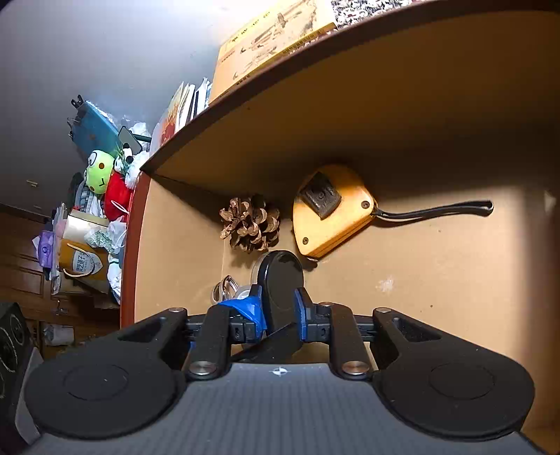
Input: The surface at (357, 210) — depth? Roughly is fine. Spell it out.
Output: seventeen centimetres
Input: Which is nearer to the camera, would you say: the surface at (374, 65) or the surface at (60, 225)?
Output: the surface at (374, 65)
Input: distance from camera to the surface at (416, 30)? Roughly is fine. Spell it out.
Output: eight centimetres
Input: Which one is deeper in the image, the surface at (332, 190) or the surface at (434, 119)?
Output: the surface at (332, 190)
